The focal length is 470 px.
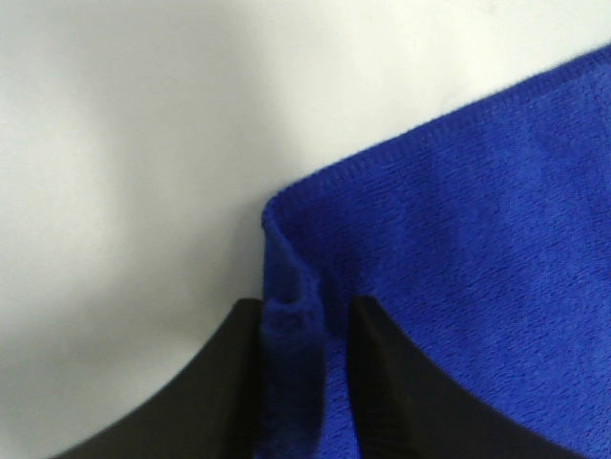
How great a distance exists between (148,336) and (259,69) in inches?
3.09

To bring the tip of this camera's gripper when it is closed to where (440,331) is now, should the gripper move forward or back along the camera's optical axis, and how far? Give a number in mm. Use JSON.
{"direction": "forward", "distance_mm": 24}

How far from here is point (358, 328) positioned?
10.3cm

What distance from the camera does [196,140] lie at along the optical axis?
12.6 centimetres

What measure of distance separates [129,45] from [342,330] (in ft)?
0.311

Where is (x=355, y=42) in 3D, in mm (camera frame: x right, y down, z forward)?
(15, -47, 135)

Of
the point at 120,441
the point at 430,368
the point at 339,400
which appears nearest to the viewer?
the point at 120,441

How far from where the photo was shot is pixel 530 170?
0.478 ft

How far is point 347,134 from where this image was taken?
0.450 feet

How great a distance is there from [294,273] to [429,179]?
0.167 ft

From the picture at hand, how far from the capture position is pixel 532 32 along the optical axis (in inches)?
5.88

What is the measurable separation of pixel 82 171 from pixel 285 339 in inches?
2.63

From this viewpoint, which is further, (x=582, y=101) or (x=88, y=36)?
(x=582, y=101)

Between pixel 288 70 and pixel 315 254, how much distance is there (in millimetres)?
52

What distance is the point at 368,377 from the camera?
9.5cm

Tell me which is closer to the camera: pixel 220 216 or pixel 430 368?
pixel 430 368

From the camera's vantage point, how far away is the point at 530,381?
0.156 m

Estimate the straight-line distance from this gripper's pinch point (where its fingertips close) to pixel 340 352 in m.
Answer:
0.021

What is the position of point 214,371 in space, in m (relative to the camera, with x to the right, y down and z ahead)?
(-0.016, 0.028, 0.083)

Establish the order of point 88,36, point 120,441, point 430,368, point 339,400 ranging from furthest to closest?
point 339,400 → point 88,36 → point 430,368 → point 120,441

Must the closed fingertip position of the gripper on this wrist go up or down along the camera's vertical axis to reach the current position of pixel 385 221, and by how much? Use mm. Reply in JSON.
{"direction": "up", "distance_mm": 28}

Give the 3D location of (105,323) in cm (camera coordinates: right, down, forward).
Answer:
(-5.2, 3.0, 12.5)

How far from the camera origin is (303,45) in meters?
0.131

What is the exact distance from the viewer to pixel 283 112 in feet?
0.431

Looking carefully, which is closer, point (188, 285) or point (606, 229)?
point (188, 285)

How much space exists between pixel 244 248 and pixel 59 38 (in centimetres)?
6.9

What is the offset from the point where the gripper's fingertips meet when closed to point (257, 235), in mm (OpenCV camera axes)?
(-13, -24, 12)
